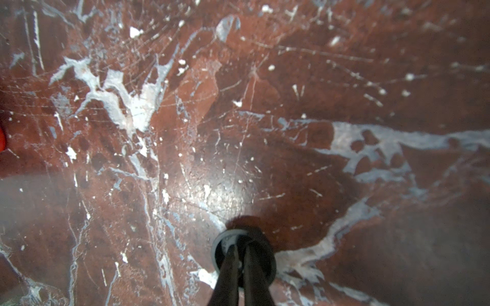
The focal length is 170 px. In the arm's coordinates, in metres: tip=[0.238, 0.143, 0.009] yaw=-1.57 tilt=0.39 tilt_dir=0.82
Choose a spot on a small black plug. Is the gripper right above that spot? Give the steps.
Small black plug: at (265, 255)
Where the gripper would land: (241, 251)
Error right in the picture ≈ 0.014 m
Error up in the picture ≈ 0.000 m
Picture right, in the arm's axes = (cos(yaw), sin(yaw)) = (cos(-1.57), sin(-1.57)) = (0.001, -1.000)
Picture up, in the arm's axes = (-sin(yaw), cos(yaw)) = (1.000, 0.001)
Move = error right × picture right + error up × picture up = 0.014 × (0.001, -1.000) + 0.000 × (1.000, 0.001) = (0.000, -0.014) m
New position = tip + move = (0.238, 0.143) + (0.000, -0.014) = (0.238, 0.129) m
Length of the move = √(0.000² + (-0.014)²) = 0.014 m
Lined up (within 0.02 m)? 0.014 < 0.02, so yes
